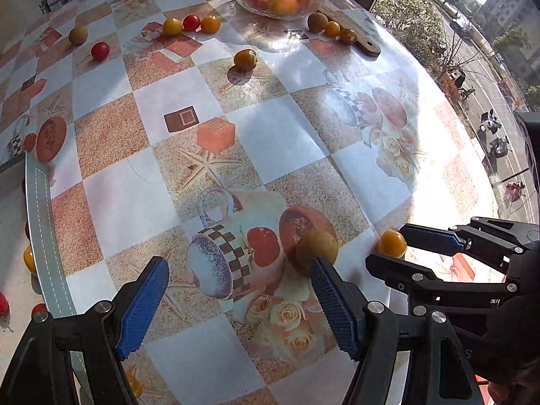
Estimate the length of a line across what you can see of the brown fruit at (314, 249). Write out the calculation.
Actual span ≈ 2.8 cm
Edges: (296, 258), (337, 240)
Apparent span = √((337 − 296)² + (258 − 240)²) = 45 px
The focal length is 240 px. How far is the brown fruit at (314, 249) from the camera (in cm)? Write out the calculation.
Depth = focal length × actual span ÷ apparent span = 240 × 2.8 ÷ 45 = 14.9 cm
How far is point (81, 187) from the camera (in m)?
0.157
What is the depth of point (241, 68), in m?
0.193
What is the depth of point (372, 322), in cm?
6.3
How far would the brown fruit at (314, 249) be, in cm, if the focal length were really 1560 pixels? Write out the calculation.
Depth = focal length × actual span ÷ apparent span = 1560 × 2.8 ÷ 45 = 97.1 cm
